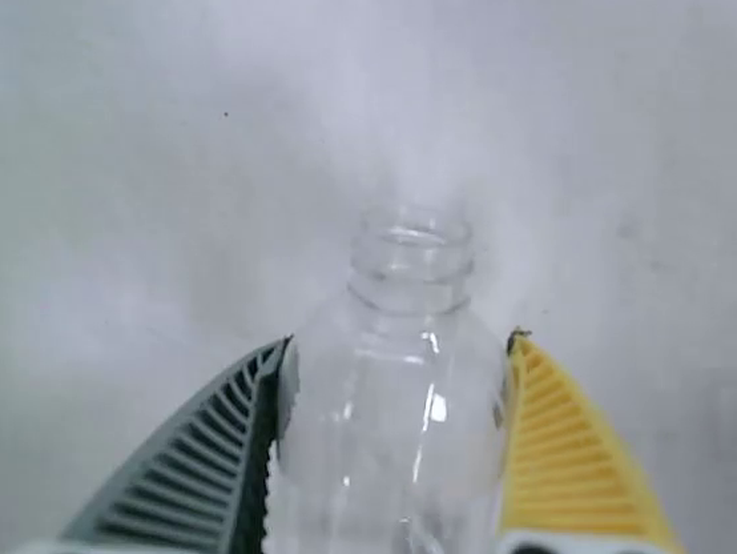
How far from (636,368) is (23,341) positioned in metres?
0.17

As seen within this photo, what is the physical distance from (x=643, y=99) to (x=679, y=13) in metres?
0.02

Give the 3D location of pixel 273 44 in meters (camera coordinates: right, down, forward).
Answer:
(-0.025, -0.061, 0.157)

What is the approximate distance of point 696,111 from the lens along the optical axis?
151 mm

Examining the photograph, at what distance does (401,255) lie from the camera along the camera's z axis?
16.1cm

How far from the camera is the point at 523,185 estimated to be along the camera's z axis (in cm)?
15.7

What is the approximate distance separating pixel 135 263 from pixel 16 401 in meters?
0.06

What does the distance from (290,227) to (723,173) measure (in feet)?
0.37

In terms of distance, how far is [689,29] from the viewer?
14.9cm

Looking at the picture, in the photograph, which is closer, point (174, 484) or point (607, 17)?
point (174, 484)

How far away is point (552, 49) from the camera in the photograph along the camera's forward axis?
0.491ft

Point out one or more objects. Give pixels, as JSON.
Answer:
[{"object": "clear bottle", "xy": [398, 440]}]

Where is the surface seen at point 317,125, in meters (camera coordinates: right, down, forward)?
(-0.014, -0.040, 0.158)

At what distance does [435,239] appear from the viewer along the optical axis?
16.0 cm

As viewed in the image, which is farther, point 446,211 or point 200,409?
point 446,211

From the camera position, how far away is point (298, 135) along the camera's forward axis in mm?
159

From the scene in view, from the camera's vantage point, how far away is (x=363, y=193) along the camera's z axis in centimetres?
16.0

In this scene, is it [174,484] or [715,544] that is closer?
[174,484]
